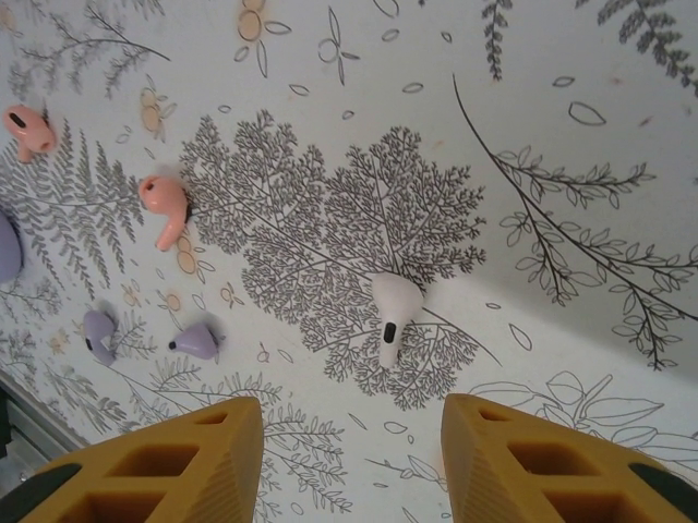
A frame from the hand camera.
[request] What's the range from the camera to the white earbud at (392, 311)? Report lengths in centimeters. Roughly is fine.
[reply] 13 cm
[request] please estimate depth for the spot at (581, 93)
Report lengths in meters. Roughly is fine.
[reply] 0.10 m
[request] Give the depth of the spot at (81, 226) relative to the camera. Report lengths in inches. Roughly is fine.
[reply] 9 in
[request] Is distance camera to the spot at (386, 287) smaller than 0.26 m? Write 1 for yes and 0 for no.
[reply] 1
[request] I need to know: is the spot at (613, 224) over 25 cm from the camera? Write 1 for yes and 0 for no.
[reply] 0
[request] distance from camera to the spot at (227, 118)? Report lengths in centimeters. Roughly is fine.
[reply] 15 cm
